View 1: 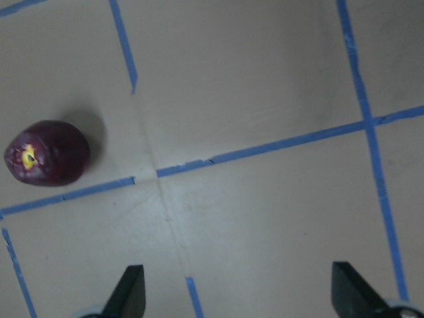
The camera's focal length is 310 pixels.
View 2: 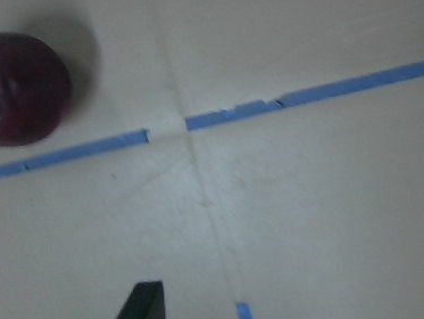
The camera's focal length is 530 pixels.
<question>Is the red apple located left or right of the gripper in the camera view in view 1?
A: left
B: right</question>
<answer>A</answer>
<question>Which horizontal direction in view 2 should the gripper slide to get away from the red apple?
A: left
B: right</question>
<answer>B</answer>
